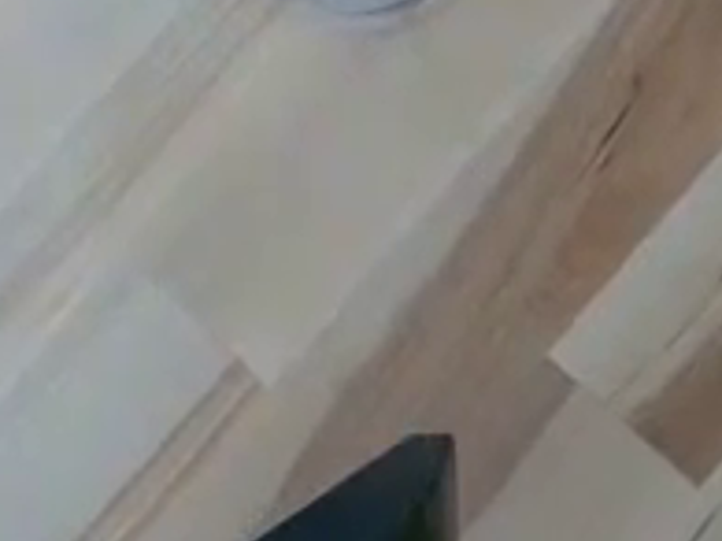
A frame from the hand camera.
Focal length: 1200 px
The distance from the camera to the spot at [249, 442] is 28.4 cm.
The camera sees the spot at [146, 127] at a depth of 31.6 cm.
The spot at [323, 279] has a depth from the camera of 28.8 cm.
